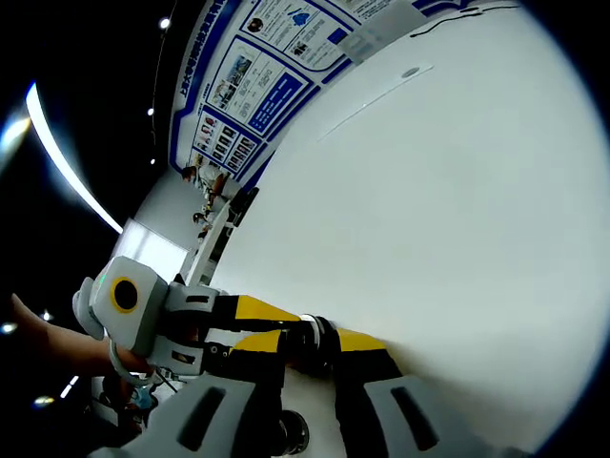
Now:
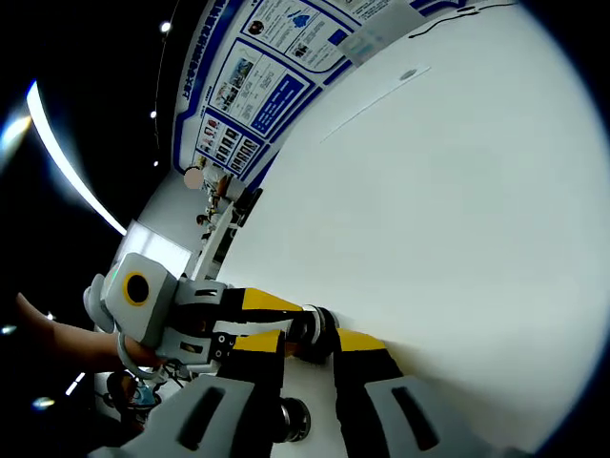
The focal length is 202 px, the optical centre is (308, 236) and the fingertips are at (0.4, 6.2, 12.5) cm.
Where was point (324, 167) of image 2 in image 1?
[320, 168]
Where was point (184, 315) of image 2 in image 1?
[175, 322]
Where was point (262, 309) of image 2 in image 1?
[257, 319]
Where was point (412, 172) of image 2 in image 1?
[411, 174]
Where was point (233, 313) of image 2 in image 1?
[225, 322]
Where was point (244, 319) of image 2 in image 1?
[238, 327]
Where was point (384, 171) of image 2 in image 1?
[382, 172]
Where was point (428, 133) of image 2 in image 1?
[428, 133]
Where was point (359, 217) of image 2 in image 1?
[356, 221]
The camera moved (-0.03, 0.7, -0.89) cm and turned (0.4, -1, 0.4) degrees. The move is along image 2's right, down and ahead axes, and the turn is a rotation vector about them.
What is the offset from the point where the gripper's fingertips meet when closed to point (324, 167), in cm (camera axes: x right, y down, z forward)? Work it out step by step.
In image 1: (320, 168)
Lens distortion: small
Corrected for the turn = (320, 168) rotated by (-0.4, 1, -0.4) degrees = (323, 169)
Parallax in y = 169 - 167 = 2 px, too small to triangulate
Estimated depth: about 32.0 cm
Right of the camera: about 2.6 cm
Down from the camera: about -11.4 cm
From the fingertips = (right, down, depth) - fingertips = (2.6, -11.4, 32.0) - (0.4, 6.2, 12.5) = (2.2, -17.6, 19.5) cm
Is that point where the fingertips would close? no
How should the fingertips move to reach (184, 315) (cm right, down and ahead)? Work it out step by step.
In image 1: (175, 322)
Lens distortion: too large to triangulate
Estimated depth: about 14.4 cm
Right of the camera: about -11.0 cm
Down from the camera: about 7.0 cm
From the fingertips = (right, down, depth) - fingertips = (-11.0, 7.0, 14.4) - (0.4, 6.2, 12.5) = (-11.4, 0.8, 1.9) cm
Is that point where the fingertips would close? no
